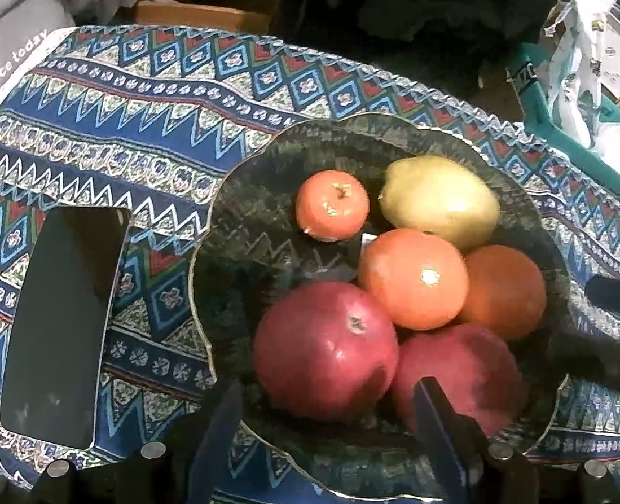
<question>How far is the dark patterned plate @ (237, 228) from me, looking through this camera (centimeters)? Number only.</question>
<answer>23.4</answer>
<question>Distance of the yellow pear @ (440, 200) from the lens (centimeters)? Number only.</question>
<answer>19.8</answer>
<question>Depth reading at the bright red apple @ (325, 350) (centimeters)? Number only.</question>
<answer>14.2</answer>
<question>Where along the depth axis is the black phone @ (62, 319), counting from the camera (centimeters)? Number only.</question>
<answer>17.2</answer>
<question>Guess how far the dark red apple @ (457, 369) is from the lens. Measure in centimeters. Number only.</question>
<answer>14.8</answer>
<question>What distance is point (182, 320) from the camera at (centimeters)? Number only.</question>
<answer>19.8</answer>
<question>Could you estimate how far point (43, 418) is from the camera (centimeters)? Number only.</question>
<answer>13.8</answer>
